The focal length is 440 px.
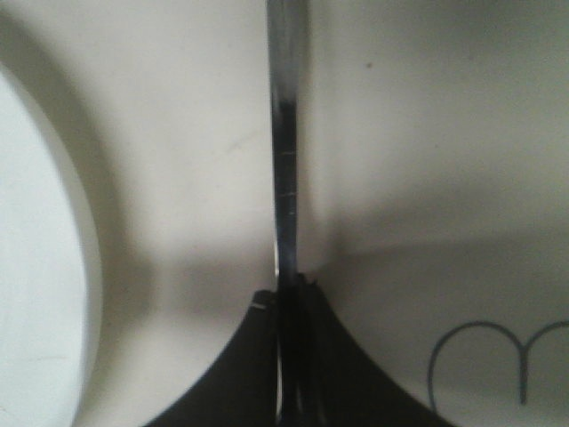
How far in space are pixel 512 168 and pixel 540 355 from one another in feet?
0.16

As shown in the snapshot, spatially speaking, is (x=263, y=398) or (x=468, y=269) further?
(x=468, y=269)

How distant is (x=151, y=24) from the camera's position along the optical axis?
12.6 cm

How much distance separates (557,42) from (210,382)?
11.1 centimetres

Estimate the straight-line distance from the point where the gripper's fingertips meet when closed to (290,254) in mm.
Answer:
19

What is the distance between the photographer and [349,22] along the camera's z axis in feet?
0.38

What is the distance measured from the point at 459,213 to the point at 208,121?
7.4 centimetres

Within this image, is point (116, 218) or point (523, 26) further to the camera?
point (116, 218)

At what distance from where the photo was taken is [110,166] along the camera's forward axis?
0.13 meters

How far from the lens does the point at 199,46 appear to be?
4.90 inches

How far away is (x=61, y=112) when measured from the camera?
0.14 m

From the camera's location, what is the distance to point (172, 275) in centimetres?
13.4

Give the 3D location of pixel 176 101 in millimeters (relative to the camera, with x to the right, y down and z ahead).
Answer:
(-31, -29, 128)

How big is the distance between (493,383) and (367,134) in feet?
0.25

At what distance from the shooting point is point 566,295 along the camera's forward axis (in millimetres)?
114

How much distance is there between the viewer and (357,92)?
0.12 meters

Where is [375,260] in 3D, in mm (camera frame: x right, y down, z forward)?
(26, 16, 122)

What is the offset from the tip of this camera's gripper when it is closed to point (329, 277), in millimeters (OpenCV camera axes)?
(11, -11, 9)

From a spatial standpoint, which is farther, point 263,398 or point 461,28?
point 461,28

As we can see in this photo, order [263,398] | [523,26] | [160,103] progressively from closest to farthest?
[263,398] < [523,26] < [160,103]

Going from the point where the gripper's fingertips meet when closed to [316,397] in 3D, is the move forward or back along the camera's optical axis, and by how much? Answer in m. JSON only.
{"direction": "back", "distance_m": 0.039}

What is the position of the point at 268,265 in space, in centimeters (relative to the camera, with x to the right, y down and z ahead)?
(-0.4, 1.8, 12.9)

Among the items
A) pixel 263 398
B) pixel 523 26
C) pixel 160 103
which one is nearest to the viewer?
pixel 263 398

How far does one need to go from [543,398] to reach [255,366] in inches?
3.46

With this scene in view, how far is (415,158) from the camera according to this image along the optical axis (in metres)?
0.12

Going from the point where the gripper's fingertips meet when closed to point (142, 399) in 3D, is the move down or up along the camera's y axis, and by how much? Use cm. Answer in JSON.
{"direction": "down", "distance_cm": 3.1}

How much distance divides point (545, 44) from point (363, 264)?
72mm
